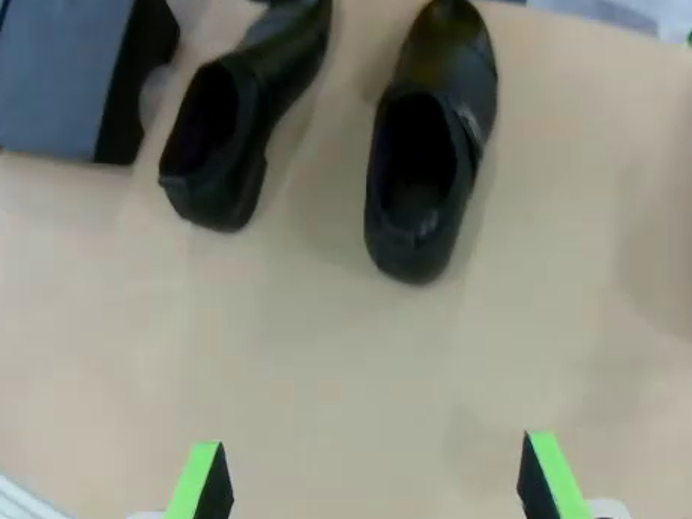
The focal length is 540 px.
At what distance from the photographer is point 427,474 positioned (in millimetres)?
407

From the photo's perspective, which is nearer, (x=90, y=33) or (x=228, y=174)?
(x=228, y=174)

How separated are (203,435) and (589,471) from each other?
0.327 m

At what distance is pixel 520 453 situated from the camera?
0.395 m

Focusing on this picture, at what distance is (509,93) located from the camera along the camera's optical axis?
46.2cm

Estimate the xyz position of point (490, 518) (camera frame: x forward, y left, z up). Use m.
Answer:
(0.388, -0.113, -0.204)

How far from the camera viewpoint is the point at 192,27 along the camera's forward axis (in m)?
0.555

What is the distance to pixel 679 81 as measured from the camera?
1.413 ft

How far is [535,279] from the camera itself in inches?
16.66

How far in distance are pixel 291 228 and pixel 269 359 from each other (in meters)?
0.115

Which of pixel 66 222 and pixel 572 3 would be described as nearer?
pixel 66 222

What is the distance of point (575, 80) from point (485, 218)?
0.161m

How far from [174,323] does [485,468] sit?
299 mm

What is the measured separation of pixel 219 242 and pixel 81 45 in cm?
25.1

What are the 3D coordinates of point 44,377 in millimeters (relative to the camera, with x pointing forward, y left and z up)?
(505, 318, -118)

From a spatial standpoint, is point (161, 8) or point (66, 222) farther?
point (66, 222)

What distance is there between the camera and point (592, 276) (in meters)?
0.413

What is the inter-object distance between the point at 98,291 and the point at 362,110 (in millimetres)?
311

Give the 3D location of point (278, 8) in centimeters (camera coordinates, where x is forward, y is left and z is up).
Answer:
(49.1, 6.7, 24.4)

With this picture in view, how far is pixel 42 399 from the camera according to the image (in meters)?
0.500

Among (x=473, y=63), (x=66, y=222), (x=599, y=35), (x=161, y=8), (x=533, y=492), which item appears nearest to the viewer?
(x=533, y=492)

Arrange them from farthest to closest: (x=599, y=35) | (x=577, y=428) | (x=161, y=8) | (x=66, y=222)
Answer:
(x=66, y=222), (x=161, y=8), (x=599, y=35), (x=577, y=428)

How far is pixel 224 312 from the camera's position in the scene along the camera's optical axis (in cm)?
47.5
